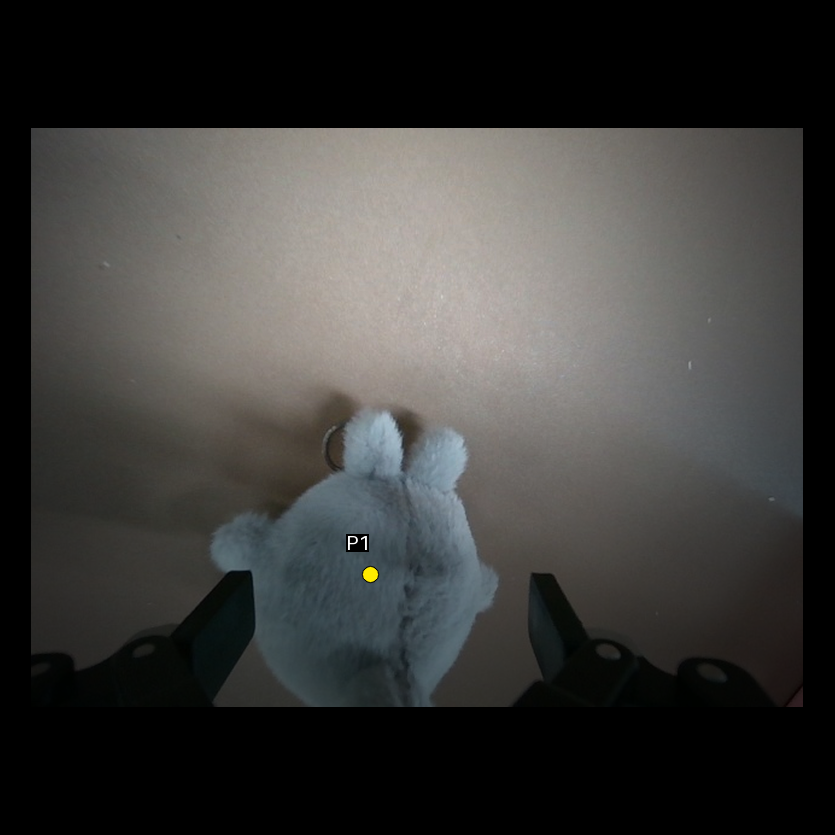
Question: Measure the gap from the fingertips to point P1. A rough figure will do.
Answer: 2 cm.

